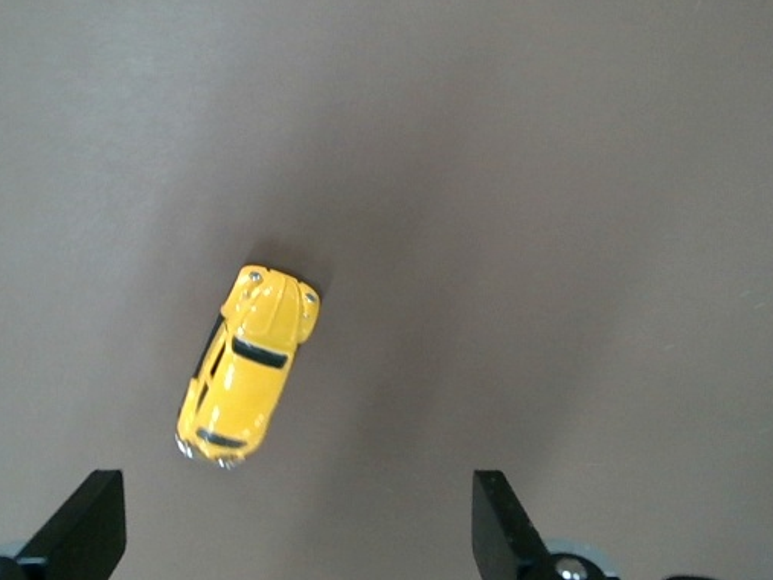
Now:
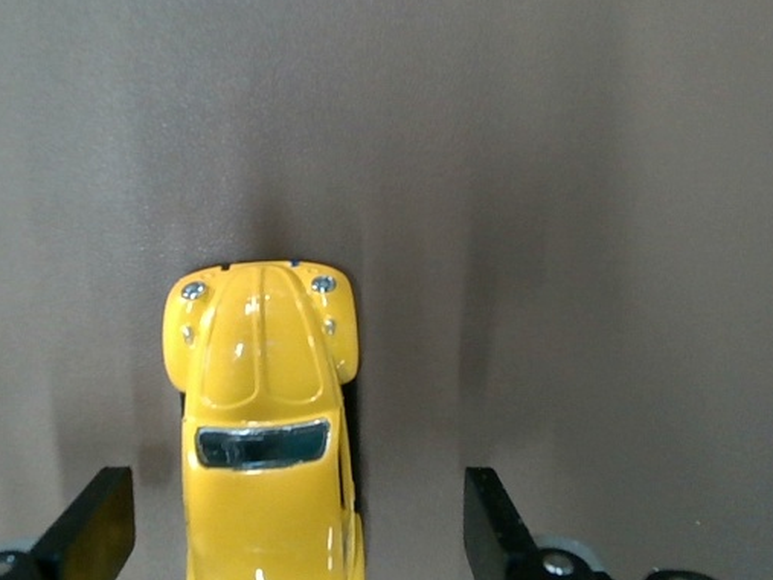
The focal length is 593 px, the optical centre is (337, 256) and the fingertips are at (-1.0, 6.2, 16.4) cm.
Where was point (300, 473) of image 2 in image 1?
[269, 372]
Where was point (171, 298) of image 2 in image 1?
[242, 274]
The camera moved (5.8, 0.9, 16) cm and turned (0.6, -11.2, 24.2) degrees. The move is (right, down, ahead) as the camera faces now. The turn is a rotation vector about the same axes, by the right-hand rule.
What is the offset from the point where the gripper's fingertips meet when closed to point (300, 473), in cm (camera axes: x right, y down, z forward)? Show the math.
In image 1: (269, 372)
Lens distortion: small
With the camera's turn undone = (269, 372) rotated by (-0.6, 11.2, -24.2) degrees = (437, 372)
Disparity in x = 437 − 300 = 137 px
Pixels from centre = 437 − 337 = 100 px
Depth = (focal length × move right − pixels from centre × move ahead) / disparity = (593 × 5.8 − 100 × 16) / 137 = (3439.4 − 1600) / 137 = 1839.4 / 137 = 13.4 cm
Right of the camera = (x − centre x) × depth / focal length = (300 − 337) × 13.4 / 593 = -0.8 cm
Down from the camera = (y − centre y) × depth / focal length = (473 − 256) × 13.4 / 593 = 4.9 cm
Offset = (right, down, depth) − fingertips = (-0.8, 4.9, 13.4) − (-1.0, 6.2, 16.4) = (0.2, -1.3, -3.0) cm
Between the fingers? maybe
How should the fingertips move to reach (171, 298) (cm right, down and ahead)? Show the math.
In image 1: (242, 274)
Lens distortion: small
With the camera's turn undone = (242, 274) rotated by (-0.6, 11.2, -24.2) degrees = (372, 293)
Disparity in x = 372 − 171 = 201 px
Pixels from centre = 372 − 337 = 35 px
Depth = (focal length × move right − pixels from centre × move ahead) / disparity = (593 × 5.8 − 35 × 16) / 201 = (3439.4 − 560) / 201 = 2879.4 / 201 = 14.3 cm
Right of the camera = (x − centre x) × depth / focal length = (171 − 337) × 14.3 / 593 = -4.0 cm
Down from the camera = (y − centre y) × depth / focal length = (298 − 256) × 14.3 / 593 = 1.0 cm
Offset = (right, down, depth) − fingertips = (-4.0, 1.0, 14.3) − (-1.0, 6.2, 16.4) = (-3.0, -5.2, -2.1) cm
Between the fingers? no
